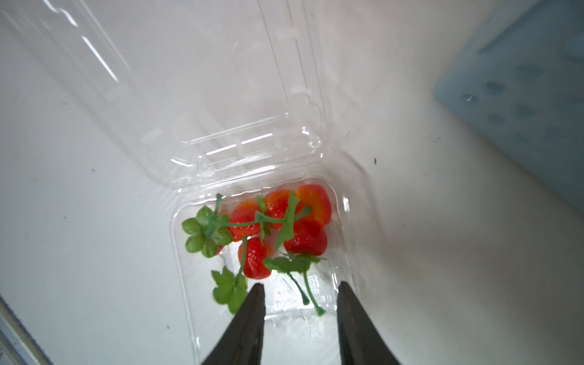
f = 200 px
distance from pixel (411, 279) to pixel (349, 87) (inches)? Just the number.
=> 4.8
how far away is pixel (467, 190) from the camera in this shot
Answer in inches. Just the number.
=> 5.0
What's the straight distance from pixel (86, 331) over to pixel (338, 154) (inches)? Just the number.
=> 8.9
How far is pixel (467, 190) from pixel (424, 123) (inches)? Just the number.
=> 1.9
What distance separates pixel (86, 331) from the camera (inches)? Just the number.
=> 6.2
